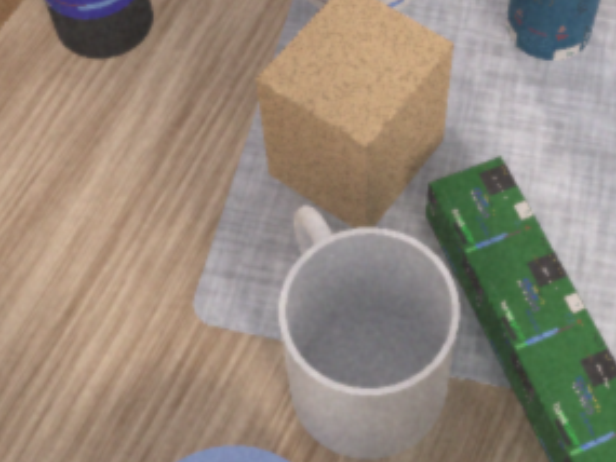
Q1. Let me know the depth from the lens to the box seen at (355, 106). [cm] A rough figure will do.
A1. 58

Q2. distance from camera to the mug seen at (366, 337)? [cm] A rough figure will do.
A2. 63

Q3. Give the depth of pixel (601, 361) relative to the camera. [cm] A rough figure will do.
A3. 58

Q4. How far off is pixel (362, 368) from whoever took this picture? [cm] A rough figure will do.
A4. 62

